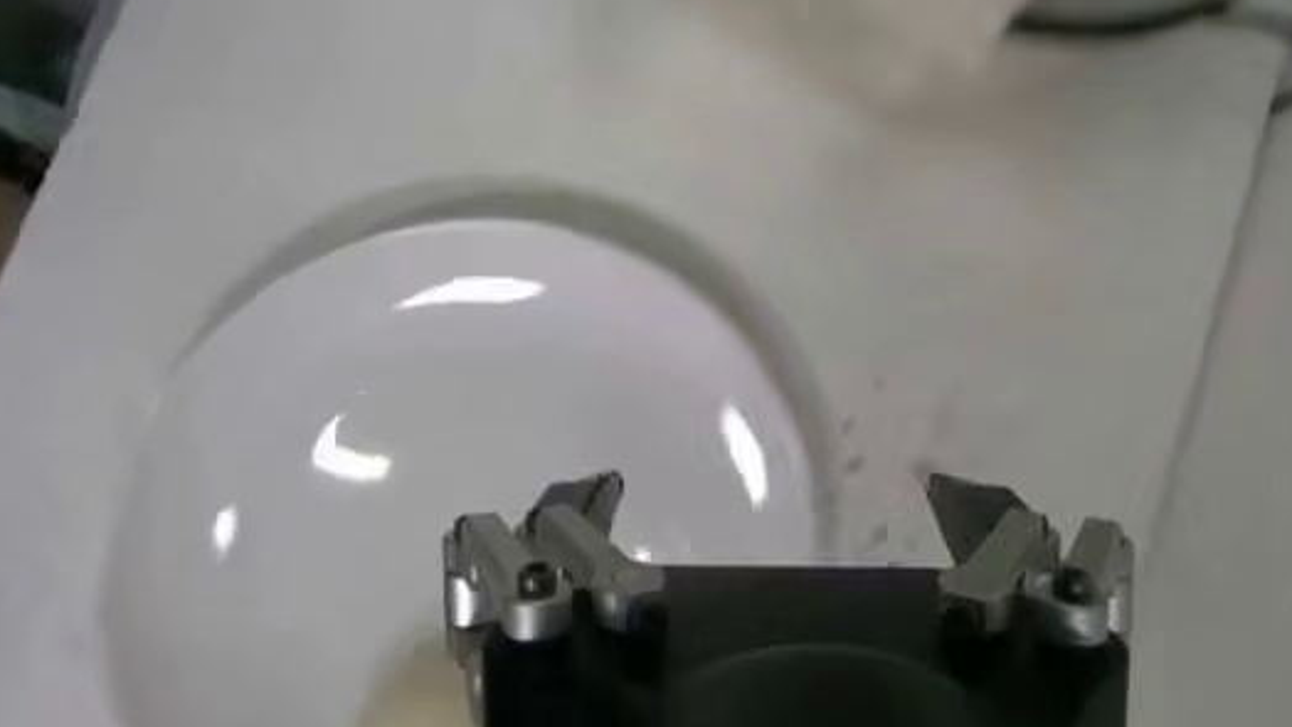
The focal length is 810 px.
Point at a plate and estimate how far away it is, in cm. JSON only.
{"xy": [479, 361], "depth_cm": 38.8}
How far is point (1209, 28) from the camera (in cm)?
48.3
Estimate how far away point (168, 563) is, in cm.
35.8
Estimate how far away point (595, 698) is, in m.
0.13
